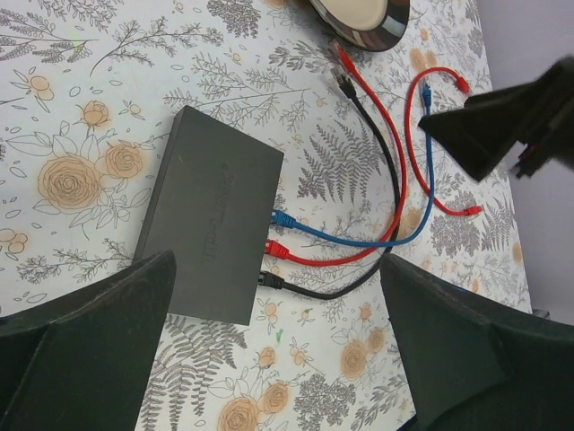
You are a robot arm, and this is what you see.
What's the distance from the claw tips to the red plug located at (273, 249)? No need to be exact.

174mm

